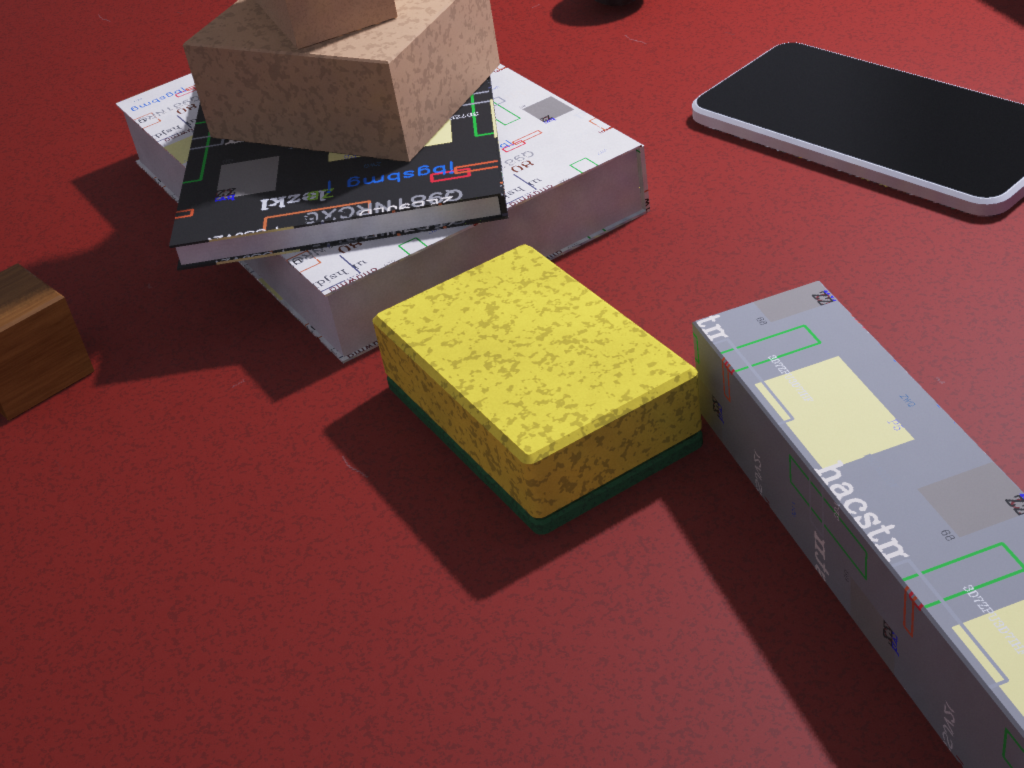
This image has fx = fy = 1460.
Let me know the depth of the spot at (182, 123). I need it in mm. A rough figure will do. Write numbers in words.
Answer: six hundred twenty-eight millimetres
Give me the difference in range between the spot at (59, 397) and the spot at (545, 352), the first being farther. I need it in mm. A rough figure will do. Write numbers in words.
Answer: seventy-three millimetres
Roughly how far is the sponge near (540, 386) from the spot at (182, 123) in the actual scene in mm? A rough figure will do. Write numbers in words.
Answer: two hundred fifty-eight millimetres
